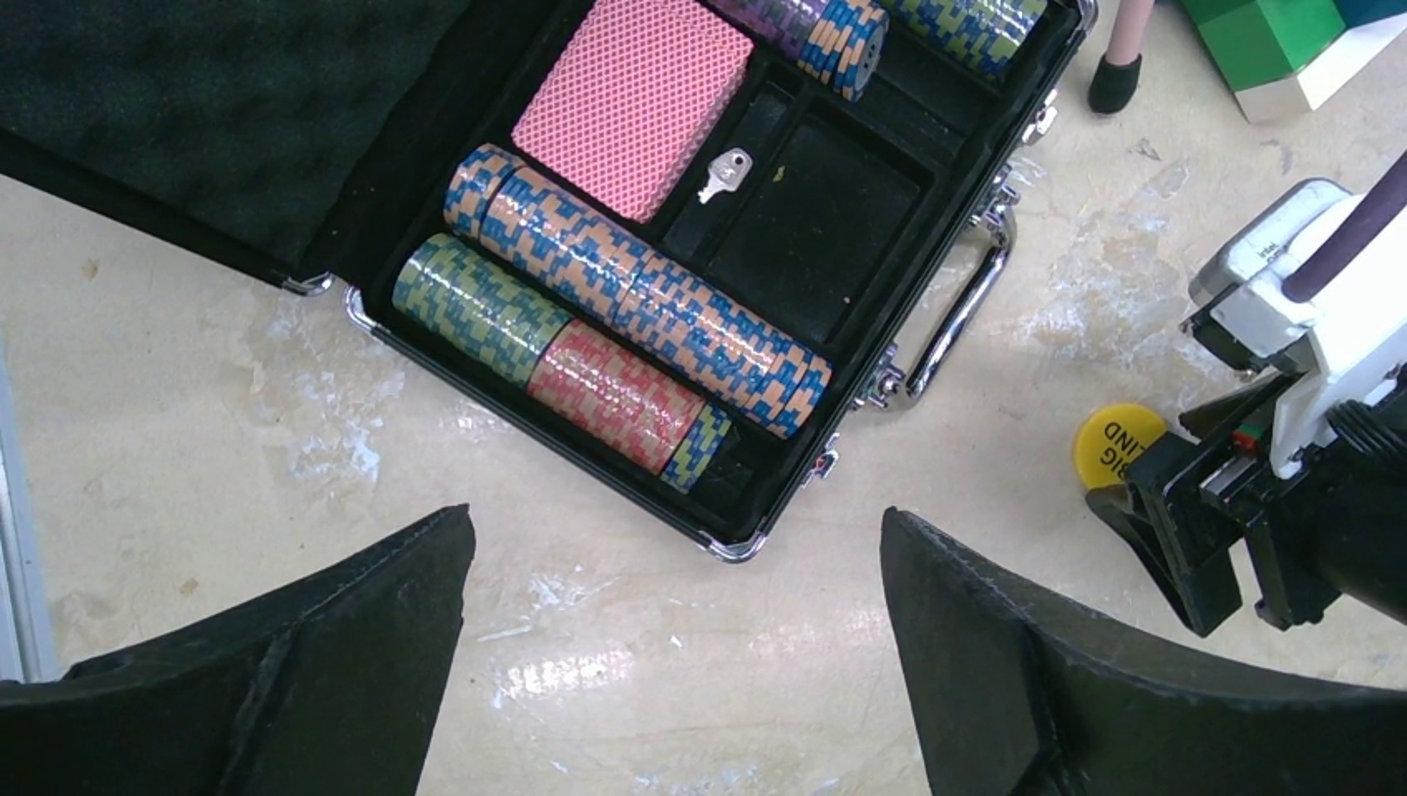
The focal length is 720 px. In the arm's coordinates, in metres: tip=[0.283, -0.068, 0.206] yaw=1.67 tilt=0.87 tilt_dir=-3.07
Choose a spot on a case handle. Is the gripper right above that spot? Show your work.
Case handle: at (953, 324)
Where the gripper would land: (680, 473)
Gap right in the image ≈ 0.128 m
Gap up in the image ≈ 0.069 m
Image right, in the arm's axes = (cos(yaw), sin(yaw)) = (cos(1.67), sin(1.67)) = (-0.099, 0.995)
Image up, in the arm's axes = (-sin(yaw), cos(yaw)) = (-0.995, -0.099)
Move = gap right * image right + gap up * image up = 0.128 * (-0.099, 0.995) + 0.069 * (-0.995, -0.099) = (-0.081, 0.121) m
Target = tip + move = (0.283, -0.068) + (-0.081, 0.121) = (0.202, 0.053) m
Length of the move = sqrt((-0.081)^2 + 0.121^2) = 0.146 m
Lined up (within 0.02 m)? 0.146 >= 0.02, so no
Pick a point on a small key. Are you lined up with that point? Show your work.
Small key: at (722, 169)
Where the gripper would land: (680, 473)
Gap right in the image ≈ 0.019 m
Gap up in the image ≈ 0.140 m
Image right, in the arm's axes = (cos(yaw), sin(yaw)) = (cos(1.67), sin(1.67)) = (-0.099, 0.995)
Image up, in the arm's axes = (-sin(yaw), cos(yaw)) = (-0.995, -0.099)
Move = gap right * image right + gap up * image up = 0.019 * (-0.099, 0.995) + 0.140 * (-0.995, -0.099) = (-0.141, 0.005) m
Target = tip + move = (0.283, -0.068) + (-0.141, 0.005) = (0.142, -0.063) m
Length of the move = sqrt((-0.141)^2 + 0.005^2) = 0.141 m
Lined up (within 0.02 m)? 0.141 >= 0.02, so no
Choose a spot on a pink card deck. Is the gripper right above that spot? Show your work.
Pink card deck: at (636, 103)
Where the gripper would land: (680, 473)
Gap right in the image ≈ -0.020 m
Gap up in the image ≈ 0.161 m
Image right, in the arm's axes = (cos(yaw), sin(yaw)) = (cos(1.67), sin(1.67)) = (-0.099, 0.995)
Image up, in the arm's axes = (-sin(yaw), cos(yaw)) = (-0.995, -0.099)
Move = gap right * image right + gap up * image up = -0.020 * (-0.099, 0.995) + 0.161 * (-0.995, -0.099) = (-0.158, -0.036) m
Target = tip + move = (0.283, -0.068) + (-0.158, -0.036) = (0.125, -0.104) m
Length of the move = sqrt((-0.158)^2 + (-0.036)^2) = 0.162 m
Lined up (within 0.02 m)? 0.162 >= 0.02, so no
